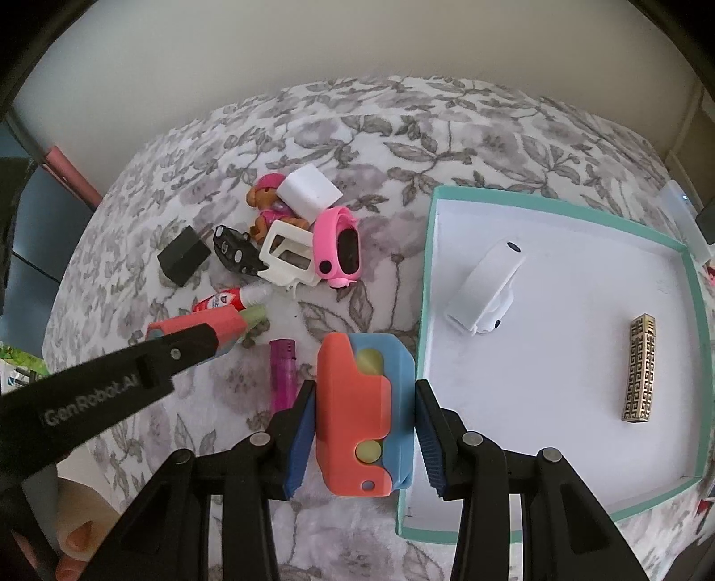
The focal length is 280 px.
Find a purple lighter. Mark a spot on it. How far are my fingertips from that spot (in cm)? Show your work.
Where the fingertips would meet: at (364, 390), depth ~ 12.9 cm
Purple lighter: at (282, 371), depth ~ 17.9 cm
Forward = object depth - fingertip depth = 17.9 - 12.9 = 5.0 cm
Right of the fingertips ~ -5.6 cm
Down from the fingertips ~ 0.2 cm
Total distance = sqrt(forward**2 + right**2 + down**2) = sqrt(5.0**2 + (-5.6)**2 + 0.2**2) = 7.5 cm
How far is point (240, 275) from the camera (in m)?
0.227
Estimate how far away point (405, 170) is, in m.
0.232
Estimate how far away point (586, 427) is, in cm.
12.9
